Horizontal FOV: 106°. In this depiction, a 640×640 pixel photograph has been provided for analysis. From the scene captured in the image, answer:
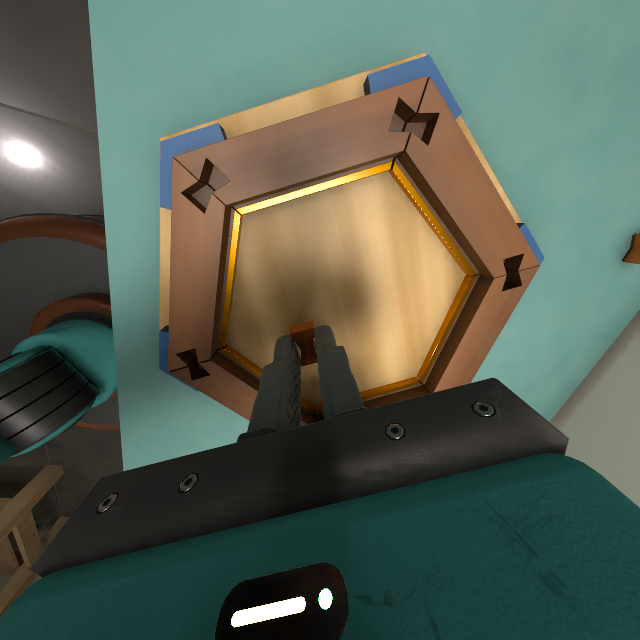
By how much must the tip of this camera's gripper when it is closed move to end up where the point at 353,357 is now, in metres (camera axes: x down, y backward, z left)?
(0.019, -0.066, -0.039)

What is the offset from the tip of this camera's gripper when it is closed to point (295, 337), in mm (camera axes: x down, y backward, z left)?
(-5, 9, 6)

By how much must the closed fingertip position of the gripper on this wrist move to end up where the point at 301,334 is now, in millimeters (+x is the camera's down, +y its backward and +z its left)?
(-7, 9, 3)

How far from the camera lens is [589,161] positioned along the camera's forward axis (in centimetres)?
18.0

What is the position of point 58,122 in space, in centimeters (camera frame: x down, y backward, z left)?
(-62.0, -74.8, 82.2)

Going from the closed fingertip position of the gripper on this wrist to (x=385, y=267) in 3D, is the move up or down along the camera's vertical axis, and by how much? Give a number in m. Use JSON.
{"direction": "up", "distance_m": 0.057}

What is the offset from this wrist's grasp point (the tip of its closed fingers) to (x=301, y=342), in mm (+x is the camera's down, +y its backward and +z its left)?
(-2, 7, 3)

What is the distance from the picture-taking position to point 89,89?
72.4 cm

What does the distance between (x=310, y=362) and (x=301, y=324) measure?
0.025 m

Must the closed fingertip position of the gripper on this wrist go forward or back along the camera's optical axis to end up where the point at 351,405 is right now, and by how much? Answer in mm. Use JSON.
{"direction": "back", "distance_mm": 70}

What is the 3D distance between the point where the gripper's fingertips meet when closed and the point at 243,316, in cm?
7.0

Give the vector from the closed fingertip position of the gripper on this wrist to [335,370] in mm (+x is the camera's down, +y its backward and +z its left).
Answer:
(6, 50, -15)

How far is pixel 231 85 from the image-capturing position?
14.7cm

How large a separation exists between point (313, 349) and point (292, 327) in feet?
0.063

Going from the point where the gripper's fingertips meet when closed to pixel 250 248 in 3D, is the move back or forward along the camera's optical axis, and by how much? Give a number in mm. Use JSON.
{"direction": "forward", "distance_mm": 22}

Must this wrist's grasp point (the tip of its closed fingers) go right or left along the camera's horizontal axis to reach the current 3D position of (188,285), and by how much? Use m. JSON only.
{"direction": "left", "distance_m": 0.079}

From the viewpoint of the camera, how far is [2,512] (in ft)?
3.534

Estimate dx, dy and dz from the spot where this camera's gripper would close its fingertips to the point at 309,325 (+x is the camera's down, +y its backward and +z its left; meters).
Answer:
(-0.012, 0.006, -0.002)

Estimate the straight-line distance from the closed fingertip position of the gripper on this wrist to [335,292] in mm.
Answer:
59
